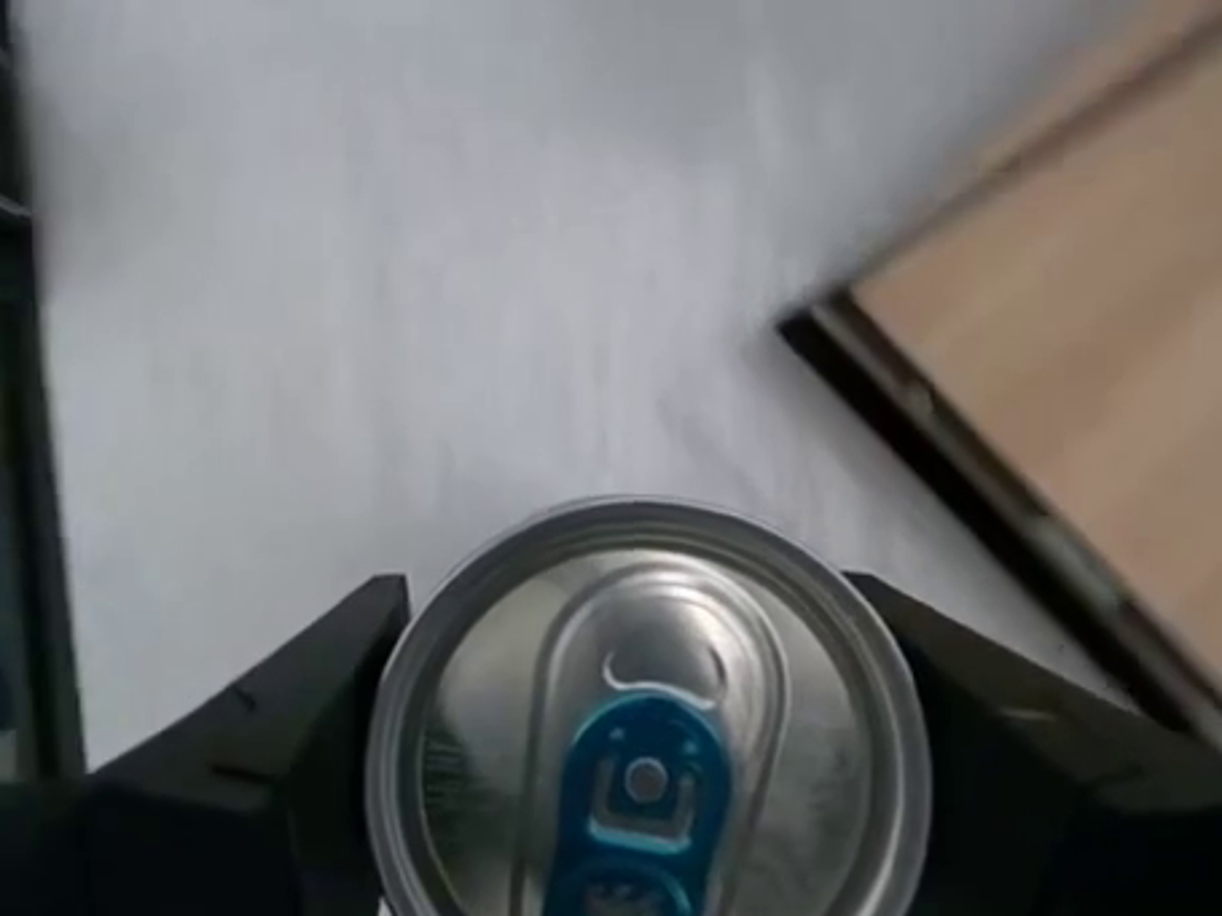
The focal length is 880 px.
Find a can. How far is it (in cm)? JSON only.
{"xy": [645, 783], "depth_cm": 7.7}
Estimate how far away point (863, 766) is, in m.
0.08
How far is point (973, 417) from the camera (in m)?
0.21
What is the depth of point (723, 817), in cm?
7.7
